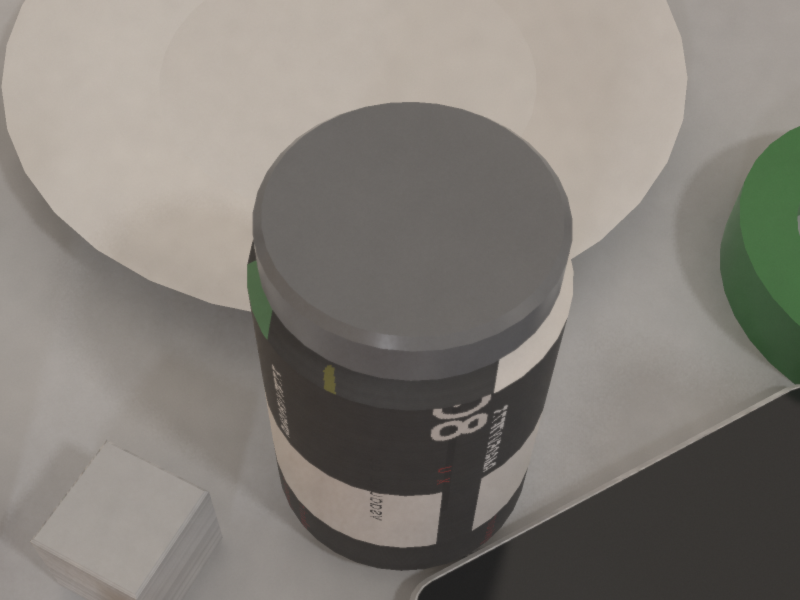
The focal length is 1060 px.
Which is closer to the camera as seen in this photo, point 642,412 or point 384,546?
point 384,546

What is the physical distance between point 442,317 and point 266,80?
22.1 cm

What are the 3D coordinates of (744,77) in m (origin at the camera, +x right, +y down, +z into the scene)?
(0.134, -0.086, 0.412)

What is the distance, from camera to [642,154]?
364mm

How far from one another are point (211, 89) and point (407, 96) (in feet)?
0.240

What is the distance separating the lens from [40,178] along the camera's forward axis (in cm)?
35.1

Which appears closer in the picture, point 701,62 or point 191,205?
point 191,205

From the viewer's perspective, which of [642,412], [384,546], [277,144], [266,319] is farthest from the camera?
[277,144]

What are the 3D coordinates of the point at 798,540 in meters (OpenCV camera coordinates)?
(0.110, 0.067, 0.295)

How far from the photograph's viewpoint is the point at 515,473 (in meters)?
0.271

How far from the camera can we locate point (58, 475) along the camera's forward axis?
311 millimetres

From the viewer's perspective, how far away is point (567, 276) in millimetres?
235

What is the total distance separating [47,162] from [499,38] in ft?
0.582

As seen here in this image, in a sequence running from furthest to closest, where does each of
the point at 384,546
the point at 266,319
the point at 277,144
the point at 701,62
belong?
the point at 701,62 > the point at 277,144 > the point at 384,546 > the point at 266,319

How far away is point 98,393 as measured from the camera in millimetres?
327

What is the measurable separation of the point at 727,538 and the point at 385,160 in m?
0.150

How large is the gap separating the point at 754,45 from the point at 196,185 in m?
0.227

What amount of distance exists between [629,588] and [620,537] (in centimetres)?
1.4

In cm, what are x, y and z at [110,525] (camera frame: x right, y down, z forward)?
(-7.3, 5.7, 26.8)

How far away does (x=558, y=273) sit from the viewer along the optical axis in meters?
0.214

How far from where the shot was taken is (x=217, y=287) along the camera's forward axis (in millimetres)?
328

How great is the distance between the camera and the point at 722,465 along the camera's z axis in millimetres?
308

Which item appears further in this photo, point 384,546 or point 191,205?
point 191,205
